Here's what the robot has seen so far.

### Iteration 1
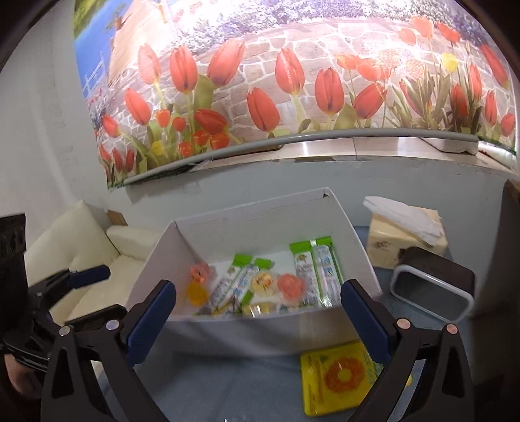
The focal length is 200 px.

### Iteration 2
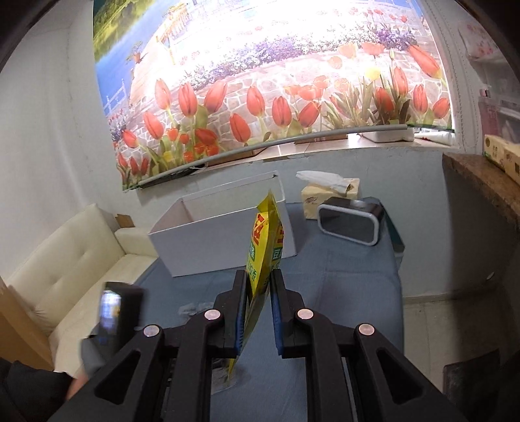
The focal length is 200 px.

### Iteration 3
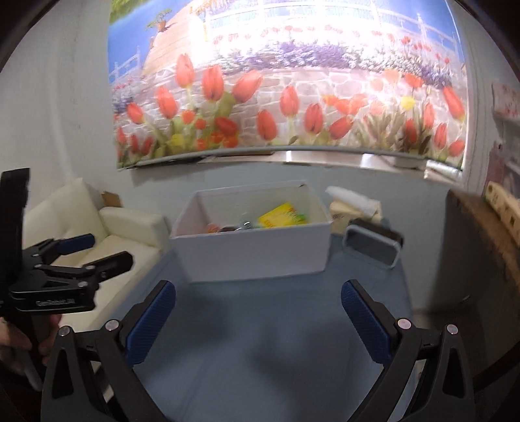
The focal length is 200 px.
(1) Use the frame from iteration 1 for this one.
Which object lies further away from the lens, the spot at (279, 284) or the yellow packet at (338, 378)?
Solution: the spot at (279, 284)
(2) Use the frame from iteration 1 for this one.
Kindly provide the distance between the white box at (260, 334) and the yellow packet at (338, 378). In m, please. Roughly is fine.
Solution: approximately 0.11 meters
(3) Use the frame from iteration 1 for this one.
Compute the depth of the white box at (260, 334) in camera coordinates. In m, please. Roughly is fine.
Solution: approximately 0.18 meters
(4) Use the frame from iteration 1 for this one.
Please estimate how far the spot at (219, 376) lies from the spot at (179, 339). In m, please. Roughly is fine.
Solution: approximately 0.08 meters
